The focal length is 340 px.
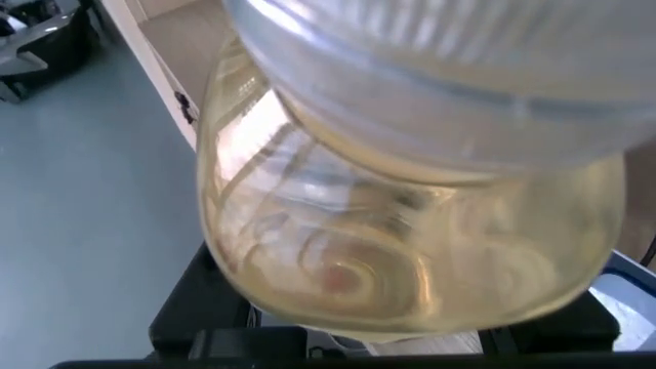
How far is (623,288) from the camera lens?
16.9cm

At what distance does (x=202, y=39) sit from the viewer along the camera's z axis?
542 millimetres

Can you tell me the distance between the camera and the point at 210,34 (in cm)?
55.1

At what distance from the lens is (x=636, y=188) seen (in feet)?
0.94

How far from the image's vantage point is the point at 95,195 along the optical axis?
1.23 metres
